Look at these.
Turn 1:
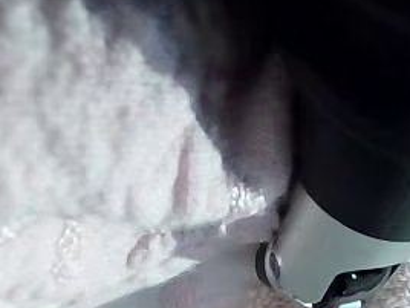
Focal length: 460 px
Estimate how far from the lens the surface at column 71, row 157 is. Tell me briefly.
That's 3.0 inches.
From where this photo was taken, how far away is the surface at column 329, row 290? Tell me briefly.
Close to 3.4 inches.
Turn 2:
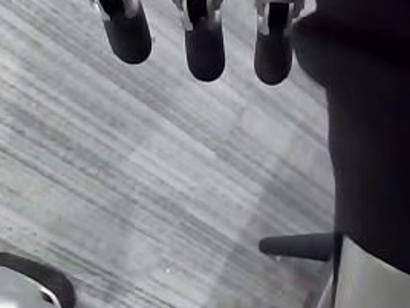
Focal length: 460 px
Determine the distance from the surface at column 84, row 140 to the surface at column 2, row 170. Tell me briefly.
Straight line: 3.9 inches.
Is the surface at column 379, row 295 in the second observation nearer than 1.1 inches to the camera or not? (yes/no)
no
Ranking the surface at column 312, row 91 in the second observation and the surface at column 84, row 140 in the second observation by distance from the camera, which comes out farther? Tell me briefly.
I think the surface at column 312, row 91 in the second observation.
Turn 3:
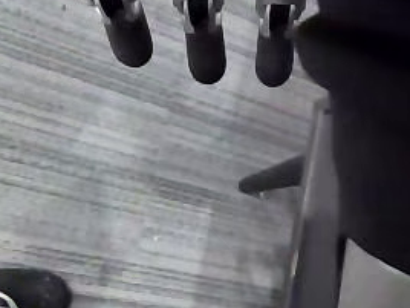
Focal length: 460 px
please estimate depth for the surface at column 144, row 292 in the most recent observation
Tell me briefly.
Around 25.6 inches.
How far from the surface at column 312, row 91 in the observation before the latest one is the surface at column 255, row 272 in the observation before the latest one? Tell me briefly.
Roughly 11.9 inches in a straight line.
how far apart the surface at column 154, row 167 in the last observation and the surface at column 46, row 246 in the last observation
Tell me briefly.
The distance is about 6.3 inches.
